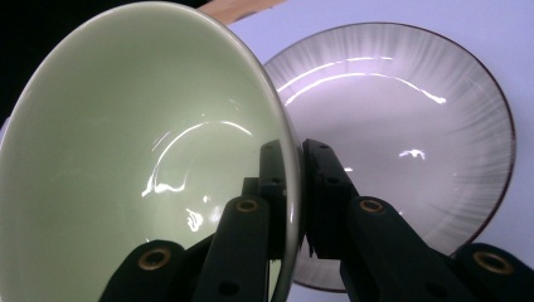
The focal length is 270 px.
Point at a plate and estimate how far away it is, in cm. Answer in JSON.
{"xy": [389, 95], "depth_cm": 19.5}
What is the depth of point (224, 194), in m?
0.166
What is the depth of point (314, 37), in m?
0.213
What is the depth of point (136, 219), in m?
0.179
